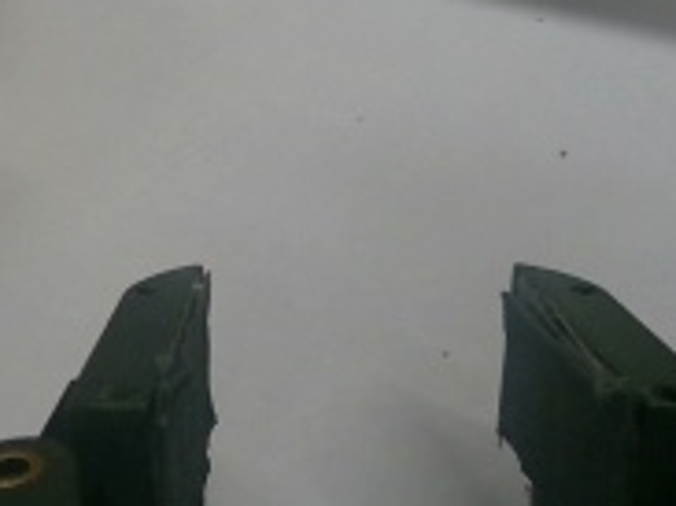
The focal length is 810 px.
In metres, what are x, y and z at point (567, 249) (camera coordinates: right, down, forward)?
(0.041, -0.001, 0.146)

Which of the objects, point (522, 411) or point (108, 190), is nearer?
point (522, 411)

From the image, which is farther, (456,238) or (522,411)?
(456,238)

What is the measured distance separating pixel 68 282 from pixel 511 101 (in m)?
0.096

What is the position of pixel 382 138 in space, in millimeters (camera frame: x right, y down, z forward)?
(9, -23, 166)

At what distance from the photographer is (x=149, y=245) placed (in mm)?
156

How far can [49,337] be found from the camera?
145 millimetres

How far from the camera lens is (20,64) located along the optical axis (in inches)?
7.65

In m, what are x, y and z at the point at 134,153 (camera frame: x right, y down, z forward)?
(-0.044, -0.021, 0.172)

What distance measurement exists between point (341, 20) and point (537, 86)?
0.049 m

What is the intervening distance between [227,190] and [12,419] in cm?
6.0

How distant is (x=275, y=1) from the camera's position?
0.649 ft

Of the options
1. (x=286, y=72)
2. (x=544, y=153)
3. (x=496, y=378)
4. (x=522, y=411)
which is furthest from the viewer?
(x=286, y=72)

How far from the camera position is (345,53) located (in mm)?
183

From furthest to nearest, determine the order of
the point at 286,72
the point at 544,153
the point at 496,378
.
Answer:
the point at 286,72 > the point at 544,153 > the point at 496,378

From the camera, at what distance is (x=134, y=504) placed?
6.8 cm

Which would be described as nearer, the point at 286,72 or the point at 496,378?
the point at 496,378

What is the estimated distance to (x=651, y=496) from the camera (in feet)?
0.231

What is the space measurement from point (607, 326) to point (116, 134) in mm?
125

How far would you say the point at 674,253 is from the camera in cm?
14.3

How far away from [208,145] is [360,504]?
0.084 metres

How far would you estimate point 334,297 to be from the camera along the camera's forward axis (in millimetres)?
144
